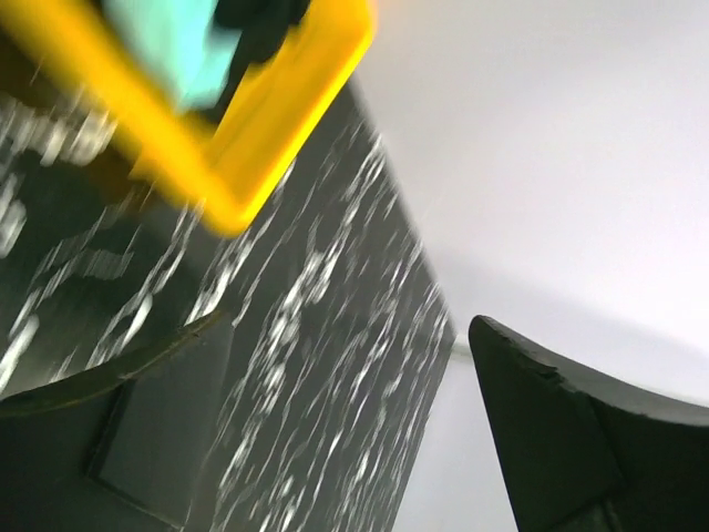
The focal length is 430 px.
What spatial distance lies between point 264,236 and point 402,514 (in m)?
0.747

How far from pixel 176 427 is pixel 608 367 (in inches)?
35.75

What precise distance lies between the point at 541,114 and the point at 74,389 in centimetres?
44.9

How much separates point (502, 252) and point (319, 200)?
319 mm

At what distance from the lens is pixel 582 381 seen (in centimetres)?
8.9

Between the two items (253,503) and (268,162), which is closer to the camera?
(268,162)

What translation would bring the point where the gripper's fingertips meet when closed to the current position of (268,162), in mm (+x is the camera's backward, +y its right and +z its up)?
(-170, -63, 99)

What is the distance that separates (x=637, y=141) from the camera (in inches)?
15.79

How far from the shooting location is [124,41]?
23.9 cm

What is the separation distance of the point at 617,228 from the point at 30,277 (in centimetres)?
56.3

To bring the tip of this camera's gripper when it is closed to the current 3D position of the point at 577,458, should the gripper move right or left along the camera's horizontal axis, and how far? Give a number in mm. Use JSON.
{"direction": "right", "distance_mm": 42}

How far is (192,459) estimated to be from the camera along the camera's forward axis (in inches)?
4.56

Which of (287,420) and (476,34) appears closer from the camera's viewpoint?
(476,34)

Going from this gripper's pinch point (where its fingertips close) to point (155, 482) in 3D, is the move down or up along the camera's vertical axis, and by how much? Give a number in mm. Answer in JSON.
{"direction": "down", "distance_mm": 28}

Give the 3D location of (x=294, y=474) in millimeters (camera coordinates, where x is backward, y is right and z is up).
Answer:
(-514, -74, -245)

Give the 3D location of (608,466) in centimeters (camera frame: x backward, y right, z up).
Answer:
(-6.8, 4.0, -3.1)

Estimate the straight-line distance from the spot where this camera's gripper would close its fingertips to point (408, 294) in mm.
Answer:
584

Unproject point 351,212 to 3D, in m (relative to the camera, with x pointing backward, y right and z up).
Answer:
(-0.532, -0.005, 0.071)

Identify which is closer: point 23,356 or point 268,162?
point 23,356

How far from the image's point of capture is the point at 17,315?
242 millimetres

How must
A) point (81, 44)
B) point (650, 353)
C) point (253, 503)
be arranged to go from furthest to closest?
point (650, 353), point (253, 503), point (81, 44)

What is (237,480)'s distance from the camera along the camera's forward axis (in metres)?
0.428

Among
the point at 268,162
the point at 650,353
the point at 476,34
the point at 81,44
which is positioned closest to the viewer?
the point at 81,44

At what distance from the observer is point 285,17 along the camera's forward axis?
29.4cm

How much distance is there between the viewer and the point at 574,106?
39.8cm

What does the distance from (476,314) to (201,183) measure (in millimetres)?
710

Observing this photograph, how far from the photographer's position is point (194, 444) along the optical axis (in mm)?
117
